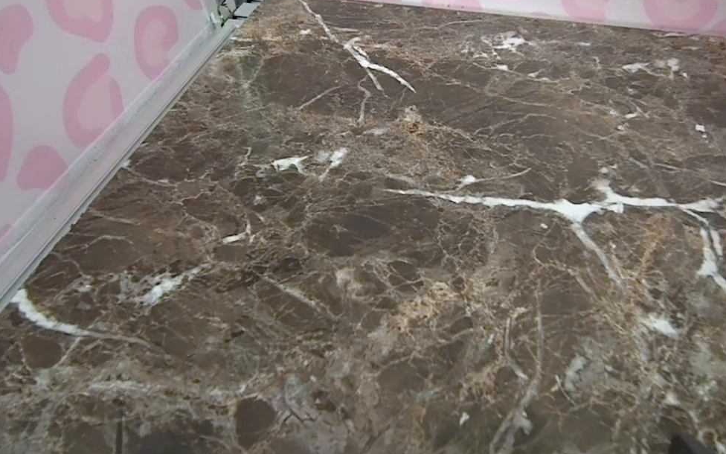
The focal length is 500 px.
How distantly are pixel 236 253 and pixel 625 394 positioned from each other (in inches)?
7.25

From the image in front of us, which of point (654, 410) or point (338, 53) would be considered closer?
point (654, 410)

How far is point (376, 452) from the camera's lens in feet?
0.63

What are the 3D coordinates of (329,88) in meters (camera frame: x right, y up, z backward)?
(-0.021, 0.088, -0.336)

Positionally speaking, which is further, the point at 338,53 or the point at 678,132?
the point at 338,53

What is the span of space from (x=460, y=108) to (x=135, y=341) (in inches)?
8.39

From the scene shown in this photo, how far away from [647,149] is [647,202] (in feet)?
0.14

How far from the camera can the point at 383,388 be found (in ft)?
0.68

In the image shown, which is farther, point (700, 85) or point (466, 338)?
point (700, 85)

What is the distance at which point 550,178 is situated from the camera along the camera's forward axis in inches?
10.49

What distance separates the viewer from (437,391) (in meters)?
0.20

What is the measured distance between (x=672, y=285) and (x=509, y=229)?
79 millimetres

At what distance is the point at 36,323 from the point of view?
9.59 inches

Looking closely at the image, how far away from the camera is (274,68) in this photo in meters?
0.36

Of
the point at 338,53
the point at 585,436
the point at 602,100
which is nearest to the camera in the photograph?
the point at 585,436

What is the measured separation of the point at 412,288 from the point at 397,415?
0.05 metres

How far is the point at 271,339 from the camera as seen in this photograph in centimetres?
22.6

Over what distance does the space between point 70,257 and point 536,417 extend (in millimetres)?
227

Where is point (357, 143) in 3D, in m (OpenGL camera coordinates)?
(-0.002, 0.048, -0.300)

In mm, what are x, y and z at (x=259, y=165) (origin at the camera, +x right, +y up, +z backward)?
(-57, 34, -294)

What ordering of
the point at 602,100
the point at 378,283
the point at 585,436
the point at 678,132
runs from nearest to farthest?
the point at 585,436
the point at 378,283
the point at 678,132
the point at 602,100

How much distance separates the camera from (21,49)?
32.5 cm

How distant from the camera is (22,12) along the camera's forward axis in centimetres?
32.0
